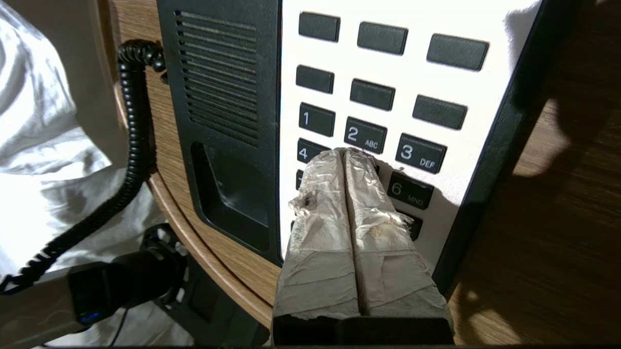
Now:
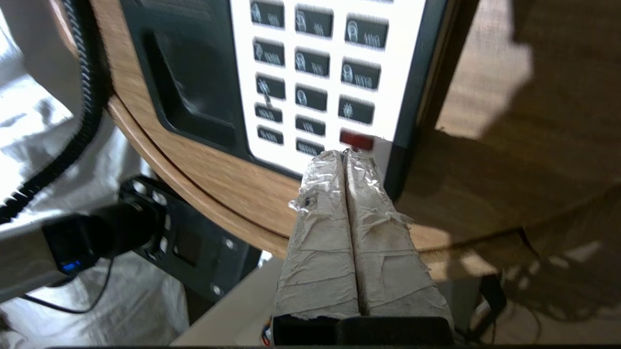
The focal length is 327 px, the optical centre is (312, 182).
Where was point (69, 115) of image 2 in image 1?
[109, 164]
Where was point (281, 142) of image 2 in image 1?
hidden
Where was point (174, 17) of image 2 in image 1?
[225, 139]
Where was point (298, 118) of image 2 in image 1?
hidden
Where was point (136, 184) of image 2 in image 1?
[160, 232]
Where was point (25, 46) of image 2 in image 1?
[78, 100]
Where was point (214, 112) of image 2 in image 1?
[249, 211]
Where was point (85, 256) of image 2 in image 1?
[104, 307]
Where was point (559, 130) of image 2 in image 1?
[605, 288]
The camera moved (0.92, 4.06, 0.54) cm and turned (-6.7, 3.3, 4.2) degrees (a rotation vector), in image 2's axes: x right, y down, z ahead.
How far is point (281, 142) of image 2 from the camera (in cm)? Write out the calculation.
In image 1: hidden, so can't triangulate
Depth by eye ~ 16.3 cm
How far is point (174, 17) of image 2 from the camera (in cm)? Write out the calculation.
In image 1: (225, 139)
Lens distortion: small
With the camera's turn undone = (225, 139) rotated by (6.7, -3.3, -4.2) degrees = (198, 106)
Shift in y = 106 - 17 = 89 px
Pixels from centre = 106 - 182 = -76 px
Depth = (focal length * move down - pixels from centre * move ahead) / shift = (327 * 4.06 - (-76) * 0.54) / 89 = (1327.62 - (-41.04)) / 89 = 1368.66 / 89 = 15.4 cm
